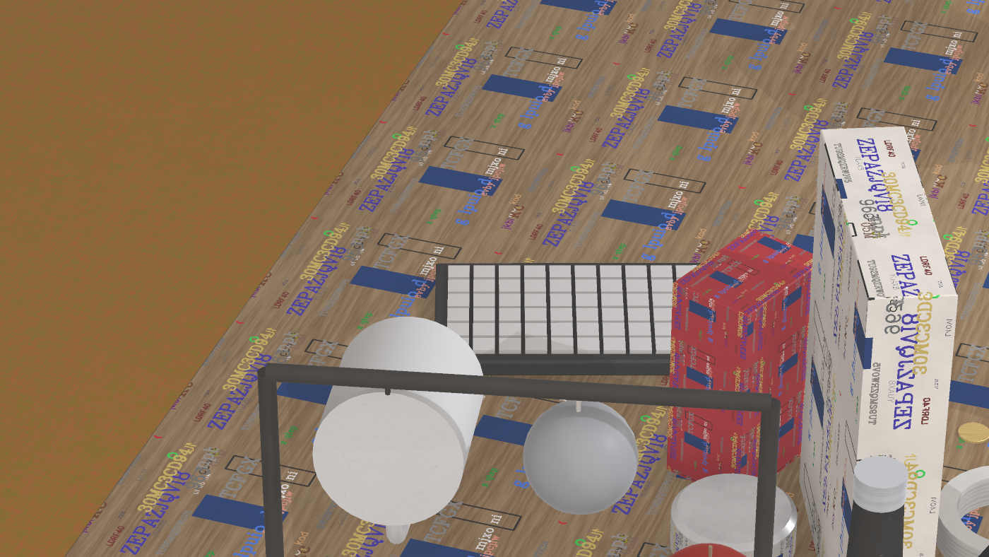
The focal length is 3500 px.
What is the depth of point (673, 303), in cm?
237.1
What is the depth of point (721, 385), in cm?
237.5
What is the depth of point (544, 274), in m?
2.62
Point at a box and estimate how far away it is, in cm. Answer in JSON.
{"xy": [739, 349], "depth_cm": 234.9}
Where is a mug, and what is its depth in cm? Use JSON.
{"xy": [398, 431], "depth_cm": 202.2}
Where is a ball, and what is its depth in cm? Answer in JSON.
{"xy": [580, 457], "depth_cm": 199.0}
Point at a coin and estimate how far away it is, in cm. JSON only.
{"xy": [973, 432], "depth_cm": 248.3}
